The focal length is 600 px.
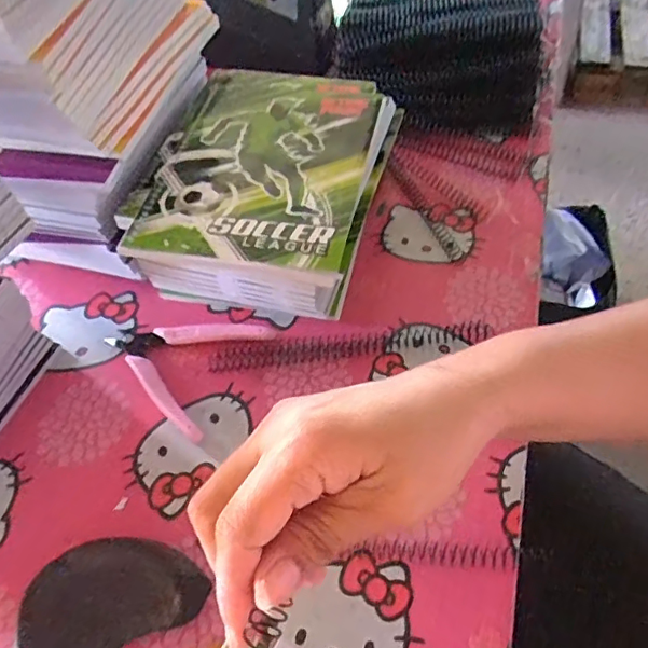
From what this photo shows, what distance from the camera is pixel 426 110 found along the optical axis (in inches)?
23.09

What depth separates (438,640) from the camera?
323mm

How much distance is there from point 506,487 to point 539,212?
26.7 centimetres

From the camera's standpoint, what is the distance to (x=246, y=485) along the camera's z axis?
0.198m

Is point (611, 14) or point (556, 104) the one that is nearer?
point (556, 104)

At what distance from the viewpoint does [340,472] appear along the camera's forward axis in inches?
7.81

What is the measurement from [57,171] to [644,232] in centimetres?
162.3

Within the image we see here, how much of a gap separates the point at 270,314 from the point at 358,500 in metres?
0.287

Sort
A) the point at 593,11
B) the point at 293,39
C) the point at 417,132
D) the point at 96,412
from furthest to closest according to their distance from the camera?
the point at 593,11 → the point at 293,39 → the point at 417,132 → the point at 96,412

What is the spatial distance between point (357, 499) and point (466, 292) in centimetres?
30.0

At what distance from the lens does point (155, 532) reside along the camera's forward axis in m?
0.371

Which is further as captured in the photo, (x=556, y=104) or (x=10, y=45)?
(x=556, y=104)

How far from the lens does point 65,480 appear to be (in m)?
0.399

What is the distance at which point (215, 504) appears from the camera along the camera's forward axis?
0.208 m

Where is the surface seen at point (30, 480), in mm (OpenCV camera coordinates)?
(-193, 104, 401)

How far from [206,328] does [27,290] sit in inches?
6.76

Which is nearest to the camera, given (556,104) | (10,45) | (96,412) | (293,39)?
(10,45)

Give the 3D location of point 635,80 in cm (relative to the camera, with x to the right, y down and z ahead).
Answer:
(105.7, -82.2, 201.6)

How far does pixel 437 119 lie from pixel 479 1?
0.483ft

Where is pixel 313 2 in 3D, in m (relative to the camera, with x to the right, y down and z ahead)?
(-0.010, -0.333, 0.638)

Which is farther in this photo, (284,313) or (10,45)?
(284,313)

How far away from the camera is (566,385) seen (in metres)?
0.257

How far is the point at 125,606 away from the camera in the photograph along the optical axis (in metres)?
0.339
